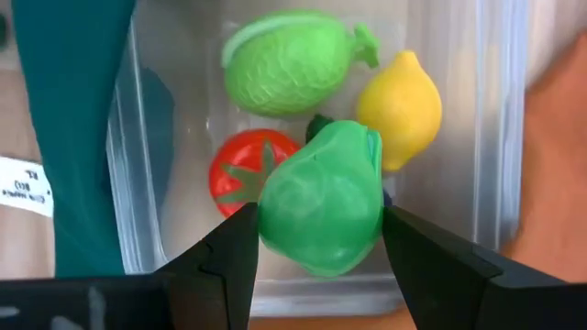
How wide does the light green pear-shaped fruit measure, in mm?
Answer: about 44 mm
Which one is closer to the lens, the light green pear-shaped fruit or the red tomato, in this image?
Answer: the light green pear-shaped fruit
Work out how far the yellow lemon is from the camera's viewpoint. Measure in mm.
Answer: about 142 mm
